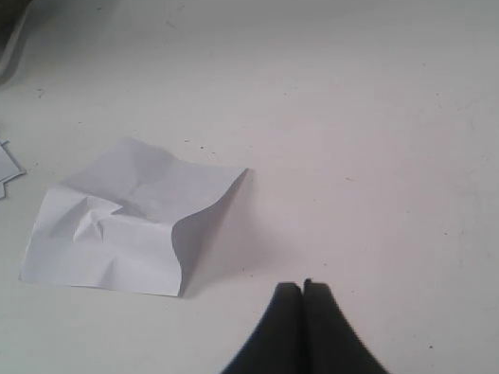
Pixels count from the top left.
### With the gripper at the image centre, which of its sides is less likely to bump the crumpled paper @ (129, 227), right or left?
right

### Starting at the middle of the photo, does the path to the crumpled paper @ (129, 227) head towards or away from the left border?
towards

